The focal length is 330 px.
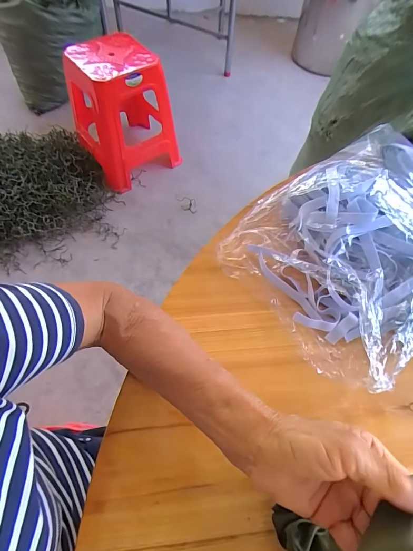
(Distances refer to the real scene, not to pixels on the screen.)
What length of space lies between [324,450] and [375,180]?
0.31 m

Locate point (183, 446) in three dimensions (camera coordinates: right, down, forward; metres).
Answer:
(-0.022, 0.161, 0.307)

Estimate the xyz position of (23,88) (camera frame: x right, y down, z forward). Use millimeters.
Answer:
(-1011, -1031, 1802)

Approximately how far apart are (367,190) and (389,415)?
0.24 metres

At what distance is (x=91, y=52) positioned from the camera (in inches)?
51.91

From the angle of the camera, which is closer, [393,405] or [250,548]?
[250,548]

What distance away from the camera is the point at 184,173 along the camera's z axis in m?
1.52

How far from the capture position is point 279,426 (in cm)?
21.6

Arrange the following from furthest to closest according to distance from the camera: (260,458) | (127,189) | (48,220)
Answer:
(127,189) > (48,220) > (260,458)

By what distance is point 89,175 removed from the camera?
1460 mm

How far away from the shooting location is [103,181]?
1.49 m

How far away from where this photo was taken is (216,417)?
243 millimetres

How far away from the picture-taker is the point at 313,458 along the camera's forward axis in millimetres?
199

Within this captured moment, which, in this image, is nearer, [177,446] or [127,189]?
[177,446]

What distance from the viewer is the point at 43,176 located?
4.524ft

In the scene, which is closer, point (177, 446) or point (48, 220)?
point (177, 446)

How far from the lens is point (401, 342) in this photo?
0.30m

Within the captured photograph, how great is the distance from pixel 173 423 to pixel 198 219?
3.921 feet

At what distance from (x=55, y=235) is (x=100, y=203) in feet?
0.80

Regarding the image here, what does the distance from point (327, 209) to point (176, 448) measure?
297 millimetres

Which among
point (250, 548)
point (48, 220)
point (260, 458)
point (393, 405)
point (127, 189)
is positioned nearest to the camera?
point (260, 458)

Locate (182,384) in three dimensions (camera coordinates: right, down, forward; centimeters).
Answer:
(-1.9, 8.9, 26.5)

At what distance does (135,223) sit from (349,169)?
1142mm
